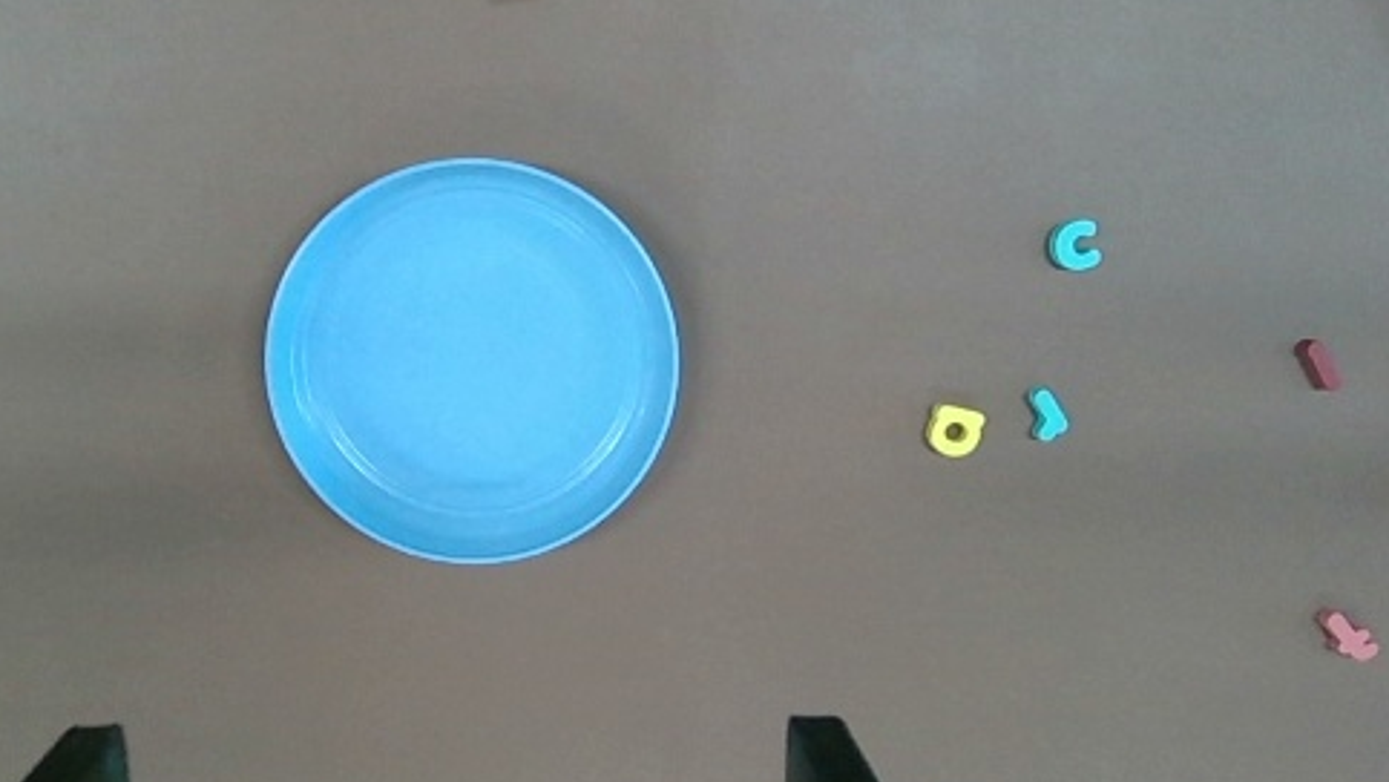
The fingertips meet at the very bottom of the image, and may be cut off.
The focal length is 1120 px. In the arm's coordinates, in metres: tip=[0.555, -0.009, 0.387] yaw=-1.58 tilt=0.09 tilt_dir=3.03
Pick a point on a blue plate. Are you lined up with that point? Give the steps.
Blue plate: pixel (473, 343)
Where the gripper would land: (521, 312)
Error right in the image ≈ -0.024 m
Error up in the image ≈ -0.015 m
Image right, in the arm's axes = (cos(yaw), sin(yaw)) = (cos(-1.58), sin(-1.58)) = (-0.009, -1.000)
Image up, in the arm's axes = (-sin(yaw), cos(yaw)) = (1.000, -0.009)
Move = error right * image right + error up * image up = -0.024 * (-0.009, -1.000) + (-0.015) * (1.000, -0.009) = (-0.015, 0.024) m
Goal = tip + move = (0.555, -0.009) + (-0.015, 0.024) = (0.540, 0.015) m
Distance to move = sqrt((-0.015)^2 + 0.024^2) = 0.028 m
Lined up (within 0.02 m)? 0.028 >= 0.02, so no
